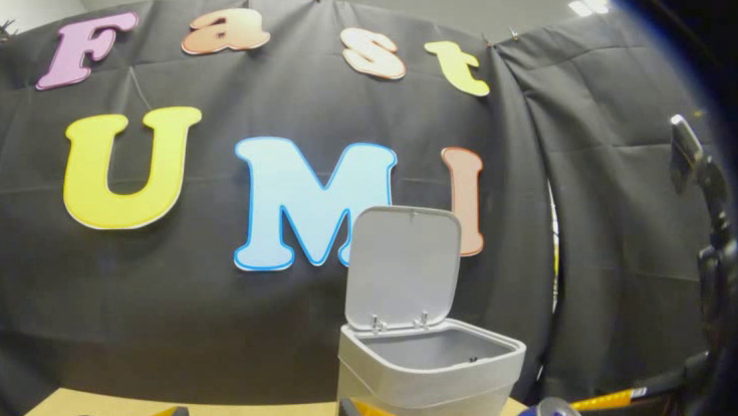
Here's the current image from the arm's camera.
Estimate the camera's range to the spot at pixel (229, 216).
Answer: 665 millimeters
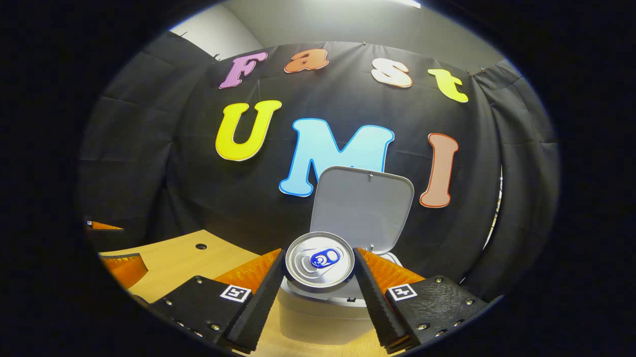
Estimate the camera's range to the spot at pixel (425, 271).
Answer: 447 millimeters
